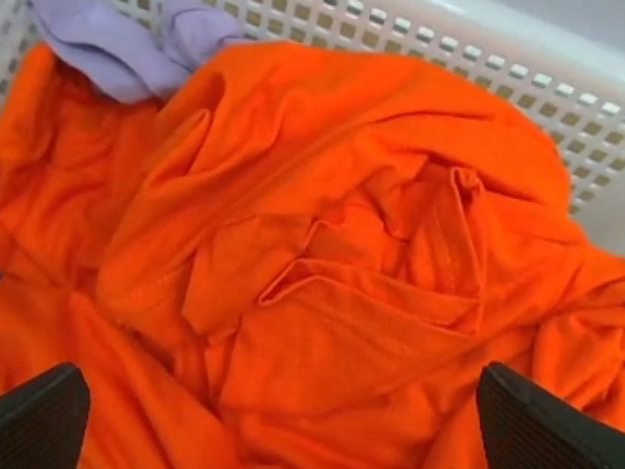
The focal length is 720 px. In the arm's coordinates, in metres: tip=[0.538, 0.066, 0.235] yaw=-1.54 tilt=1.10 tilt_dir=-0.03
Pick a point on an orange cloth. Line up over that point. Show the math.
Orange cloth: pixel (280, 262)
Going straight down, the gripper lands at: (251, 415)
Offset right in the image ~ 0.010 m
Offset up in the image ~ 0.056 m
Image right, in the arm's axes = (cos(yaw), sin(yaw)) = (cos(-1.54), sin(-1.54)) = (0.031, -1.000)
Image up, in the arm's axes = (-sin(yaw), cos(yaw)) = (1.000, 0.031)
Move = offset right * image right + offset up * image up = 0.010 * (0.031, -1.000) + 0.056 * (1.000, 0.031) = (0.056, -0.008) m
Goal = tip + move = (0.538, 0.066) + (0.056, -0.008) = (0.594, 0.058) m
Length of the move = sqrt(0.056**2 + (-0.008)**2) = 0.057 m
Lined up to begin with (within 0.02 m)? 0.057 >= 0.02, so no
